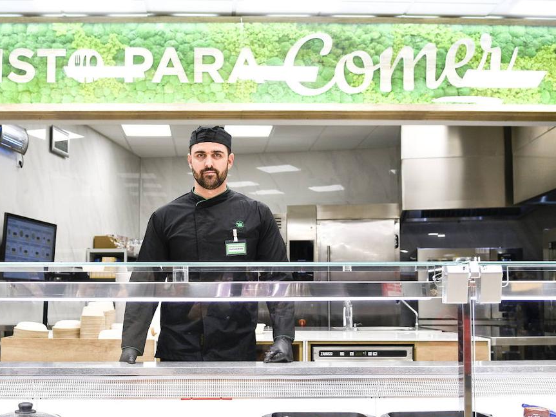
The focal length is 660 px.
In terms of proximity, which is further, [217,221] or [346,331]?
[346,331]

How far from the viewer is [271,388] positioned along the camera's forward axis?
1947 mm

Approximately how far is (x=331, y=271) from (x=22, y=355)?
2899mm

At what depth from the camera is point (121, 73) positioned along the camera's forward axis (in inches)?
162

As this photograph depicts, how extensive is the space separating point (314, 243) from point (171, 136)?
6.87ft

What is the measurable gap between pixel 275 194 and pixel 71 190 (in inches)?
108

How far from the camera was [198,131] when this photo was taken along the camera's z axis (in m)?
2.80

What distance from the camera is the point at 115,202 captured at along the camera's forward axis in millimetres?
7895

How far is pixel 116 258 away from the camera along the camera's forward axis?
23.0ft

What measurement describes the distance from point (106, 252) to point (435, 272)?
577 centimetres

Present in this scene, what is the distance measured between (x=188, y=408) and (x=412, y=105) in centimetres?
281

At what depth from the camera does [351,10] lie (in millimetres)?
4374

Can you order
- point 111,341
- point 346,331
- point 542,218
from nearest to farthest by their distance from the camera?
point 111,341 < point 346,331 < point 542,218

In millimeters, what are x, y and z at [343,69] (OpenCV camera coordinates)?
(413, -879, 4208)

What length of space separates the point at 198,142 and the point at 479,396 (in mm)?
1477

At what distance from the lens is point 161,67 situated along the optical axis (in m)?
4.12

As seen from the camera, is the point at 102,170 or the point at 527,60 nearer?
the point at 527,60

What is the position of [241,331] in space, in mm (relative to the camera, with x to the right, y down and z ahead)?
(-130, 442, 2356)

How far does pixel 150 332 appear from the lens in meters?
3.04

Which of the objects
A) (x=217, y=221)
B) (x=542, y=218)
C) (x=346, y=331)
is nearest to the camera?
(x=217, y=221)

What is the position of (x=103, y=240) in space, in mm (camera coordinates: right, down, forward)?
(-1900, 343, 7068)

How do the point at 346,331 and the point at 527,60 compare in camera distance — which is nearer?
the point at 527,60

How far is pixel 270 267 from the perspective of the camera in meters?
1.61
